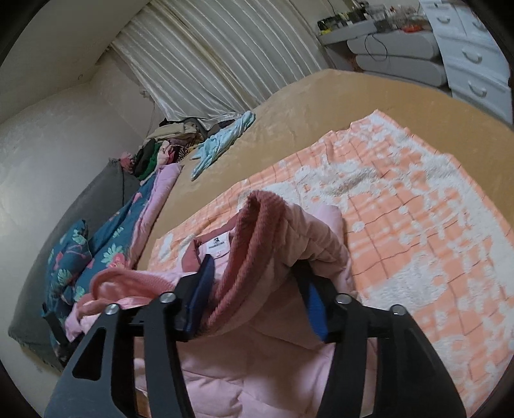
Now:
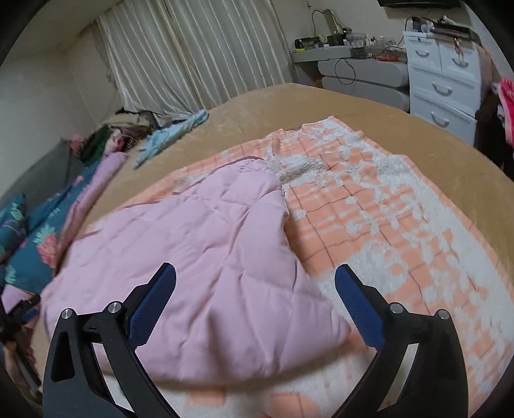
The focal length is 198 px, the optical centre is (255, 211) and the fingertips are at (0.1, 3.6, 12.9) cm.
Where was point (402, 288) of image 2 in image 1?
[441, 299]
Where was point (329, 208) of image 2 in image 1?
[384, 219]
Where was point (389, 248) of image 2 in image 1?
[434, 259]
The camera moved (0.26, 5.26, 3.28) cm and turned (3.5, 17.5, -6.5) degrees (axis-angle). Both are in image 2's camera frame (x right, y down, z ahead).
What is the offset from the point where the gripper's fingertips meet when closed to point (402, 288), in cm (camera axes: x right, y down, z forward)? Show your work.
Match in image 1: (441, 299)
Lens distortion: too large to triangulate
Depth by eye ≈ 15.2 cm
Right of the camera ≈ 15.3 cm
Down from the camera ≈ 8.1 cm
From the fingertips = (right, down, depth) − fingertips = (15.3, 8.1, 15.2) − (0.1, 3.6, 12.9) = (15.2, 4.5, 2.3) cm
Is that point where the fingertips would close? no
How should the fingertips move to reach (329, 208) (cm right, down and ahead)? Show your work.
Match in image 1: (384, 219)
Lens distortion: too large to triangulate
Depth by eye ≈ 27.3 cm
Right of the camera ≈ 10.7 cm
Down from the camera ≈ -0.4 cm
From the fingertips = (right, down, depth) − fingertips = (10.7, -0.4, 27.3) − (0.1, 3.6, 12.9) = (10.6, -4.0, 14.4) cm
Is that point where the fingertips would close? no
